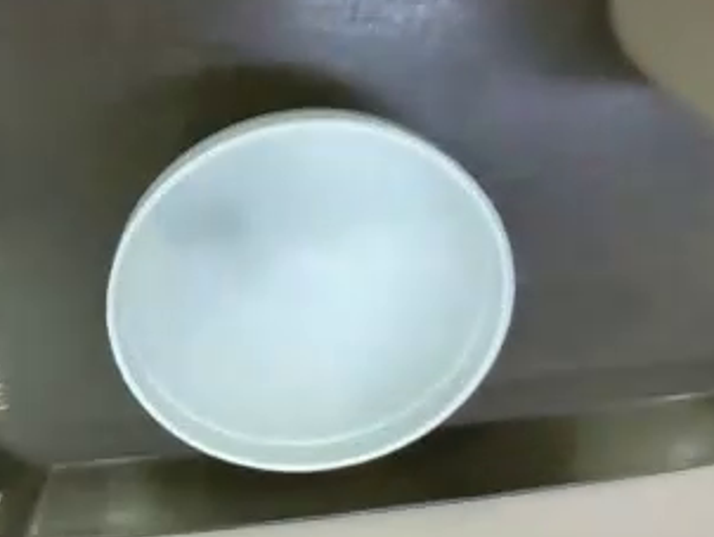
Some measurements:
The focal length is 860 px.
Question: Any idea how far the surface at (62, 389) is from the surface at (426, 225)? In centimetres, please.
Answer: Approximately 14.6 centimeters

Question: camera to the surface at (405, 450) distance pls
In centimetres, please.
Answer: Approximately 32.9 centimeters

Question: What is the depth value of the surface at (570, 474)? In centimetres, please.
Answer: Approximately 32.9 centimeters

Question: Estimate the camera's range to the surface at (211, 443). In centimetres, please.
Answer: Approximately 25.1 centimeters

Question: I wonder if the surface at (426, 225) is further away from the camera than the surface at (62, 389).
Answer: No

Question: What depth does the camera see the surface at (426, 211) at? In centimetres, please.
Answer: Approximately 24.6 centimeters

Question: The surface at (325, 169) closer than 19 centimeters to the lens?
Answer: No

